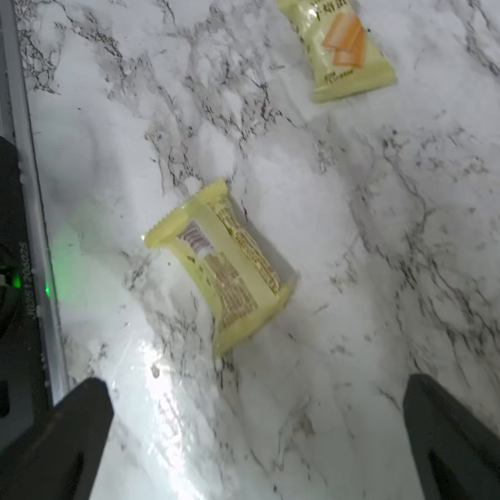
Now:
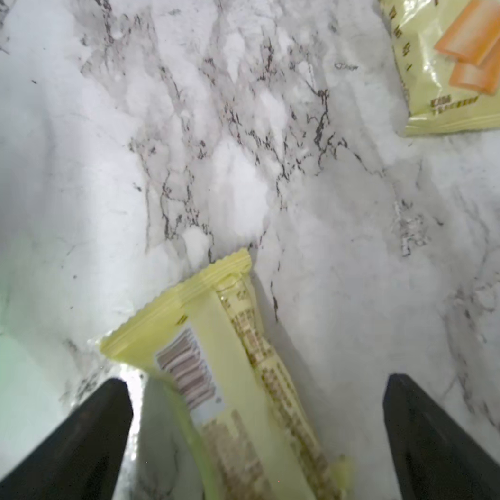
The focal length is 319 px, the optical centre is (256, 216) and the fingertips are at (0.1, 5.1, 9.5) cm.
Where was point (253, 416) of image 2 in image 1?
[232, 254]
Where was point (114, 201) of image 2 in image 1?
[139, 170]
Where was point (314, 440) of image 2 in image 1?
[267, 261]
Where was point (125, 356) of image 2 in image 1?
[158, 243]
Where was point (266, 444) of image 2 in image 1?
[239, 264]
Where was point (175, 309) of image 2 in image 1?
[184, 212]
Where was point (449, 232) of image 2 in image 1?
[349, 154]
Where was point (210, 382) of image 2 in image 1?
[206, 240]
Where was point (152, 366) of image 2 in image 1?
[174, 240]
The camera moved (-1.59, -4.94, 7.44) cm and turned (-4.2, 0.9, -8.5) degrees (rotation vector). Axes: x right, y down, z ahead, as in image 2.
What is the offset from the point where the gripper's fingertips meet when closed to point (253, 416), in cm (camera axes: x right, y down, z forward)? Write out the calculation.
In image 1: (232, 254)
Lens distortion: small
Without the rotation = (232, 254) rotated by (4.2, -0.9, 8.5) degrees = (224, 226)
Disparity in y = 226 - 416 = -190 px
Pixels from centre = 226 - 216 = 10 px
Depth = (focal length · move down - pixels from centre · move ahead) / disparity = (319 · (-4.94) - 10 · 7.44) / (-190) = (-1575.86 - 74.4) / (-190) = -1650.26 / (-190) = 8.7 cm
Right of the camera ≈ -0.1 cm
Down from the camera ≈ 5.1 cm
Offset = (right, down, depth) - fingertips = (-0.1, 5.1, 8.7) - (0.1, 5.1, 9.5) = (-0.2, 0.0, -0.8) cm
Between the fingers? yes
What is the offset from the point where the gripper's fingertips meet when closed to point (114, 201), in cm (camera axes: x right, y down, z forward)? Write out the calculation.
In image 1: (139, 170)
Lens distortion: small
Without the rotation = (139, 170) rotated by (4.2, -0.9, 8.5) degrees = (141, 128)
Disparity in y = 128 - 201 = -73 px
Pixels from centre = 128 - 216 = -88 px
Depth = (focal length · move down - pixels from centre · move ahead) / disparity = (319 · (-4.94) - (-88) · 7.44) / (-73) = (-1575.86 - (-654.72)) / (-73) = -921.14 / (-73) = 12.6 cm
Right of the camera = (x - centre x) · depth / focal length = (114 - 256) · 12.6 / 319 = -5.6 cm
Down from the camera = (y - centre y) · depth / focal length = (201 - 216) · 12.6 / 319 = -0.6 cm
Offset = (right, down, depth) - fingertips = (-5.6, -0.6, 12.6) - (0.1, 5.1, 9.5) = (-5.7, -5.7, 3.1) cm
Between the fingers? no
